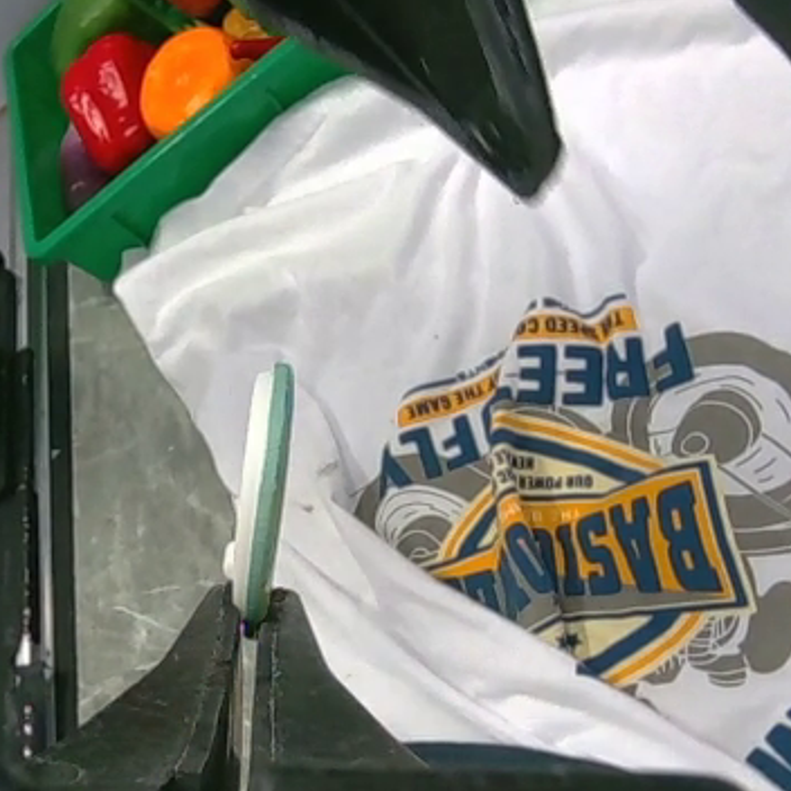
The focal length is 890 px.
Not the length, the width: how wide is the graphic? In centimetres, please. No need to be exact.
Approximately 17 centimeters
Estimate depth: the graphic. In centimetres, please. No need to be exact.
Approximately 37 centimeters
